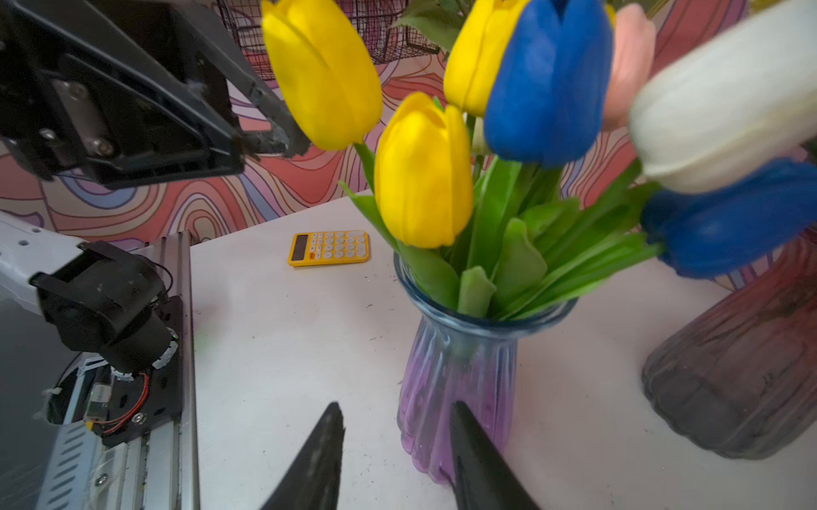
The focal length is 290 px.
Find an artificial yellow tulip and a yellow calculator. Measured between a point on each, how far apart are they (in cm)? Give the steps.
Artificial yellow tulip: at (475, 59), depth ≈ 11.5 cm
Yellow calculator: at (319, 248), depth ≈ 51.9 cm
Difference across the image ≈ 18.1 cm
Depth difference = 51.9 − 11.5 = 40.4 cm
Distance = √(difference across the image² + depth difference²) = √(18.1² + 40.4²) = 44.3 cm
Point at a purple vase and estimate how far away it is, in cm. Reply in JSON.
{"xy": [461, 365], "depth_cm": 18.1}
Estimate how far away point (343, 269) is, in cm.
49.6
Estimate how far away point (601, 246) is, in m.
0.12
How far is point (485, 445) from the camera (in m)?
0.07
